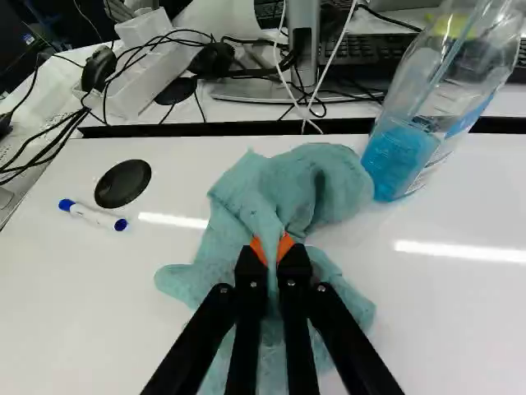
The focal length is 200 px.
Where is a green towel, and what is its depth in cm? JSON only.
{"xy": [311, 187], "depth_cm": 17.0}
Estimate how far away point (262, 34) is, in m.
0.415
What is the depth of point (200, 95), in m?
0.364
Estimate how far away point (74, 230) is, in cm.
25.3
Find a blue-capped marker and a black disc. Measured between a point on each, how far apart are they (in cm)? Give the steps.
Blue-capped marker: pixel (107, 220), depth ≈ 24.5 cm
Black disc: pixel (125, 181), depth ≈ 28.3 cm
Offset across the image ≈ 5.3 cm
Depth offset = 28.3 - 24.5 = 3.8 cm
Straight-line distance = √(offset across the image² + depth offset²) = √(5.3² + 3.8²) = 6.5 cm
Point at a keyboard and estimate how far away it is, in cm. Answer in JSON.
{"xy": [366, 57], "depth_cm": 29.5}
